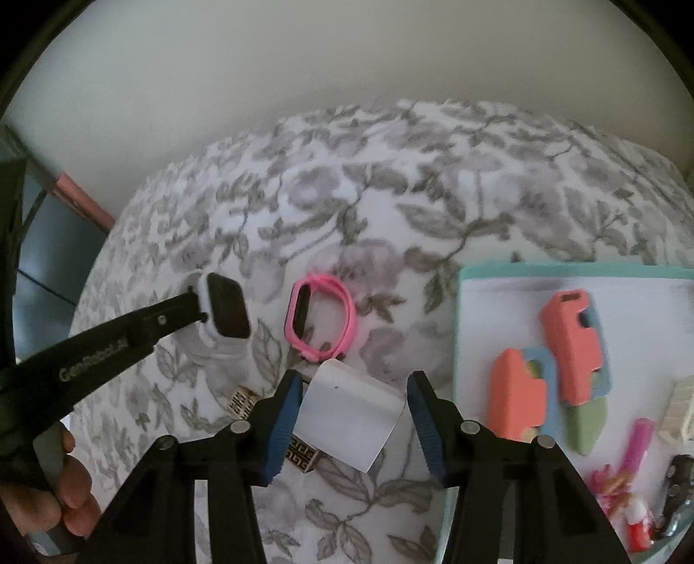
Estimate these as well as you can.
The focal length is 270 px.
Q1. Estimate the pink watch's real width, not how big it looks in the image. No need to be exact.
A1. approximately 50 millimeters

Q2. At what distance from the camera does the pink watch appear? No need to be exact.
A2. approximately 190 millimeters

